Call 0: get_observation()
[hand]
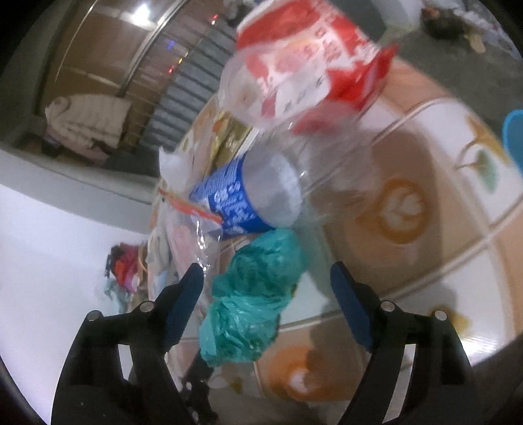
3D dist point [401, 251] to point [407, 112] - 11.4 cm
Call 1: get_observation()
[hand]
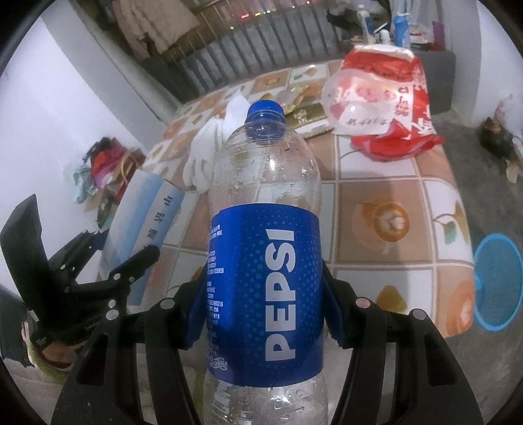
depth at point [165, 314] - 6.7 cm
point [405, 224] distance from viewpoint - 15.3 cm
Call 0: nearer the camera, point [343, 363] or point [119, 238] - point [343, 363]
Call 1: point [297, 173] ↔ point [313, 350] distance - 8.8 cm
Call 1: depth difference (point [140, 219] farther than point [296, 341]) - 7.6 cm
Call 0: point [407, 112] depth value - 11.9 cm
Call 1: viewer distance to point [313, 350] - 7.4 cm
